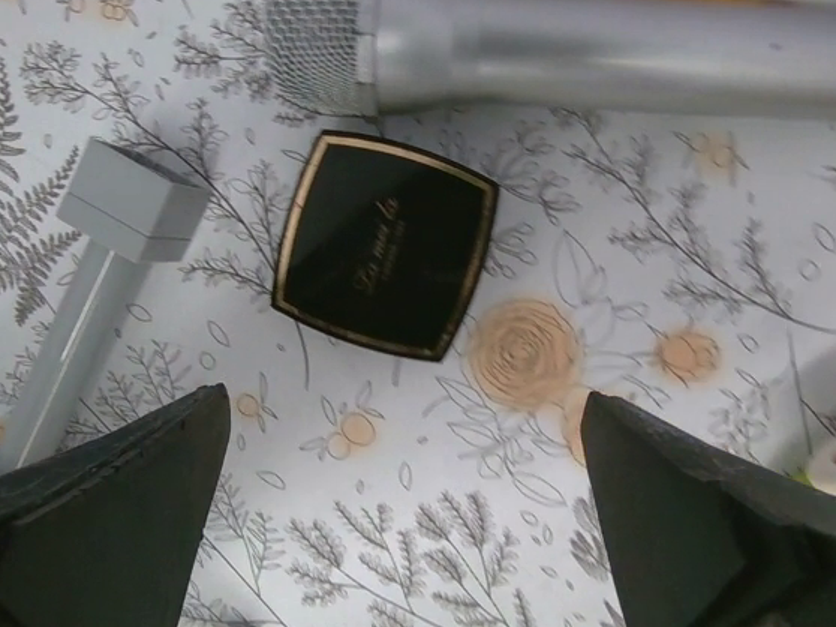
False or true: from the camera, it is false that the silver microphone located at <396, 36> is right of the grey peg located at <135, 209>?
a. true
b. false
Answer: b.
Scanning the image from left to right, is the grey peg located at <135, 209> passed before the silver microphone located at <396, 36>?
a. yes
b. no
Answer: a.
